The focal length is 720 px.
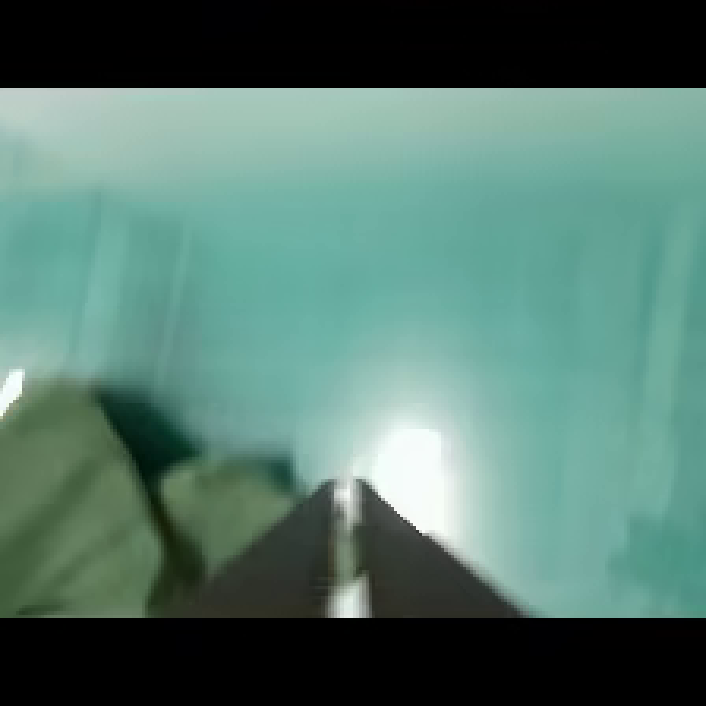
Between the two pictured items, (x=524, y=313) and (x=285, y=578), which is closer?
(x=285, y=578)

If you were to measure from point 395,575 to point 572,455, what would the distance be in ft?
1.147

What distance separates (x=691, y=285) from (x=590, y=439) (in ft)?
0.343

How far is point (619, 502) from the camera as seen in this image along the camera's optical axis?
1.366 ft

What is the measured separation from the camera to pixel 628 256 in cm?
43.4

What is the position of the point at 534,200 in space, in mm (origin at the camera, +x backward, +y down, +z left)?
(-466, -124, -147)

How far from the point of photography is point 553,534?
1.414 ft

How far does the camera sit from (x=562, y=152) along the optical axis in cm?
46.3

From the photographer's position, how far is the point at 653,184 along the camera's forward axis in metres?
0.435

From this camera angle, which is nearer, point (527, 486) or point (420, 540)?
point (420, 540)

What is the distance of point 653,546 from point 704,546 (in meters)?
0.024

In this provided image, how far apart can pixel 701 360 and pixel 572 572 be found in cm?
14.1

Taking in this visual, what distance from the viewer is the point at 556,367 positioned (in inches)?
17.56

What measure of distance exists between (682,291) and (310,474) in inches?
10.23

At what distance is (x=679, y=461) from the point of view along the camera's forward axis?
1.330ft

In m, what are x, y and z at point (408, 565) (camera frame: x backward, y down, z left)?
(-0.118, 0.028, -0.017)

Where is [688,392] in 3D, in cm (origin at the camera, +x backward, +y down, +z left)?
(-40.9, 0.0, -21.6)

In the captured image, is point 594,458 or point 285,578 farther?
point 594,458

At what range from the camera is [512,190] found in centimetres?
47.4

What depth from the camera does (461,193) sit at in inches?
19.30
